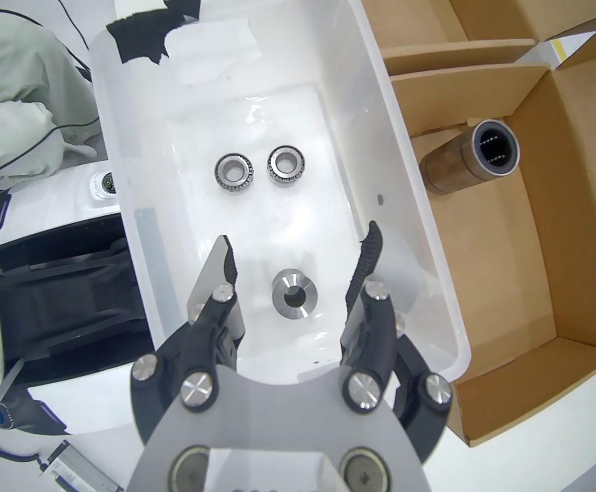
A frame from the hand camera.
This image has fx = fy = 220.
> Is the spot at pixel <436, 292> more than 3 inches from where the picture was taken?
Yep.
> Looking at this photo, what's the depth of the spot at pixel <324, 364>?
Somewhere near 9.1 inches.
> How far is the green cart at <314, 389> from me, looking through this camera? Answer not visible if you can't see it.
not visible
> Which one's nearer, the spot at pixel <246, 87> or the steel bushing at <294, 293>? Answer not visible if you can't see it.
The steel bushing at <294, 293>, I think.
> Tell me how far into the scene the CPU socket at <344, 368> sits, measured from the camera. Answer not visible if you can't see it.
not visible
